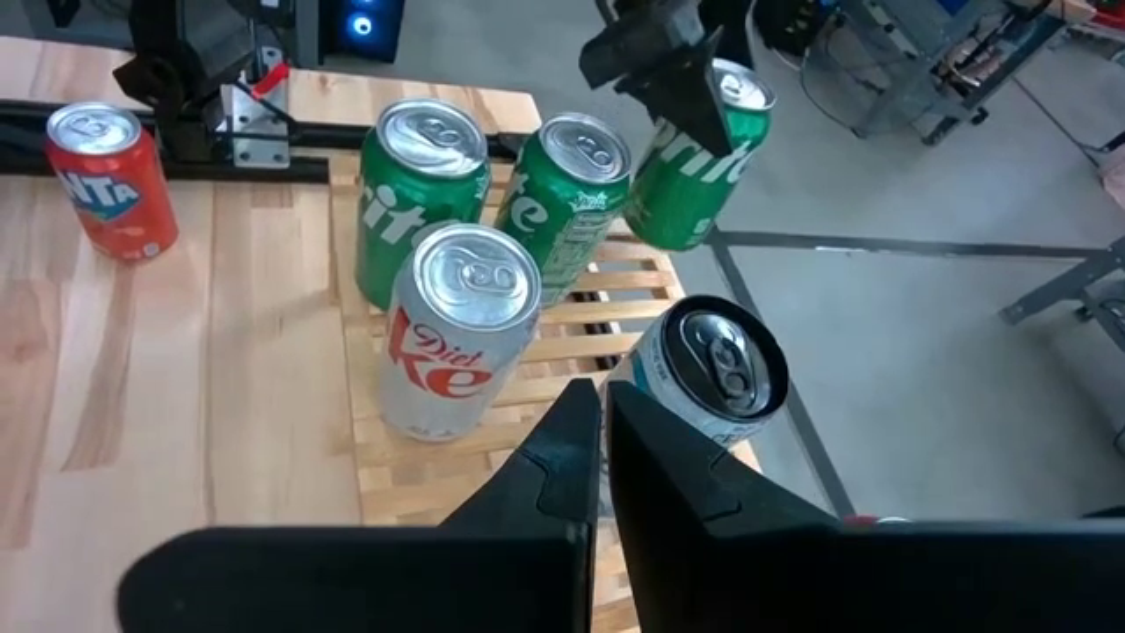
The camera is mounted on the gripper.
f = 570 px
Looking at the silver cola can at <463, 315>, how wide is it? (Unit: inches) It measures about 2.3 in.
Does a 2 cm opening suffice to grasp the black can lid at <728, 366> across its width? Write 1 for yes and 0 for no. 0
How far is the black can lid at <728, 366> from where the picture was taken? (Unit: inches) 8.3 in or so.
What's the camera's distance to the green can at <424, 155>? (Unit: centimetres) 26.5 cm or so.
